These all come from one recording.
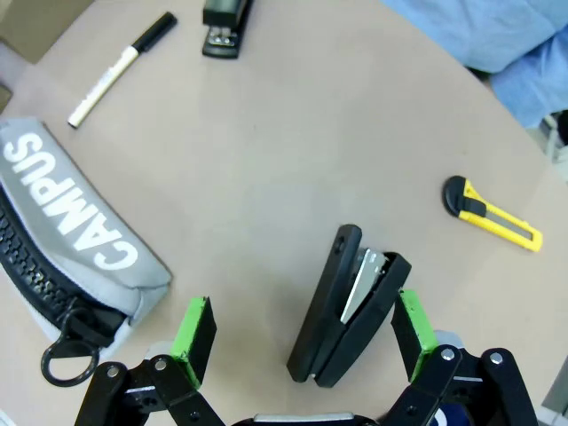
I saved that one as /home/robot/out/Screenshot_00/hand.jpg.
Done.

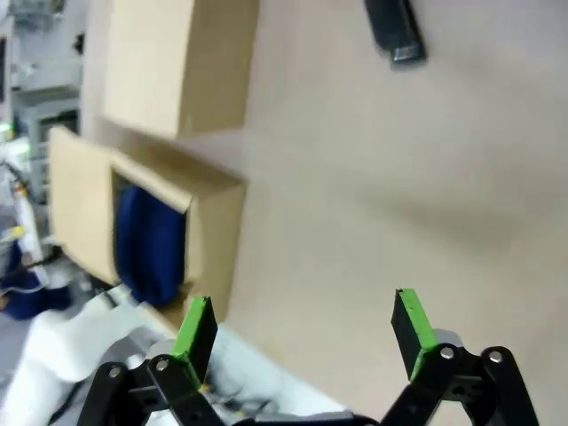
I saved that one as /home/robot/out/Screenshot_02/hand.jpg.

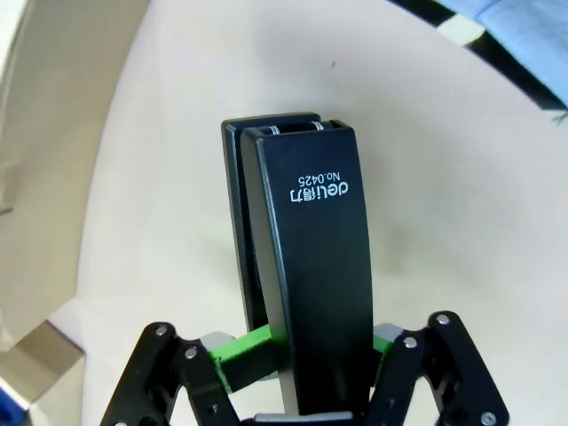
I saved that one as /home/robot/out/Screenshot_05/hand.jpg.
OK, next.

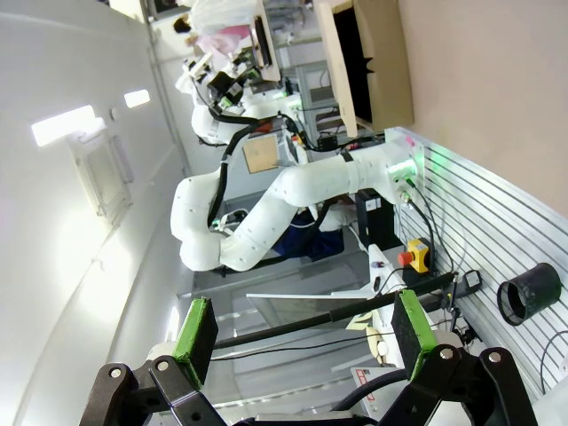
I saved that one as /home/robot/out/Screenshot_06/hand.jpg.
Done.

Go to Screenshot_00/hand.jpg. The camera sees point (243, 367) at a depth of 235 mm.
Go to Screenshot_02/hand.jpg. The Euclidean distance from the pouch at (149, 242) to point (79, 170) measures 170 mm.
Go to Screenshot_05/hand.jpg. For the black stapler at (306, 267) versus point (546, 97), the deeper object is point (546, 97).
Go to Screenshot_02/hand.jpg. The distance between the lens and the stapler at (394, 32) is 197 mm.
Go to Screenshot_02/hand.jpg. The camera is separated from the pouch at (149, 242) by 441 mm.
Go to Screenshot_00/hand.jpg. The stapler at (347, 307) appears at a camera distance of 219 mm.
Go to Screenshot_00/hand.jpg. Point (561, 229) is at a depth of 288 mm.
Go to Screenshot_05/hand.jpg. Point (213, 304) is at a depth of 200 mm.
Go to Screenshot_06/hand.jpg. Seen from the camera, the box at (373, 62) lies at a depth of 488 mm.
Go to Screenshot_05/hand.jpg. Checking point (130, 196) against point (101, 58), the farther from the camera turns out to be point (130, 196).
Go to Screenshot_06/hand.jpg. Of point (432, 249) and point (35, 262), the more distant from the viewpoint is point (35, 262).
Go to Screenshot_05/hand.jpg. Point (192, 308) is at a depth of 204 mm.
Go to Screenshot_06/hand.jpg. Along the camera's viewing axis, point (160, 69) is 4969 mm out.
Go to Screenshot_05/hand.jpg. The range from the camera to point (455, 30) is 134 mm.
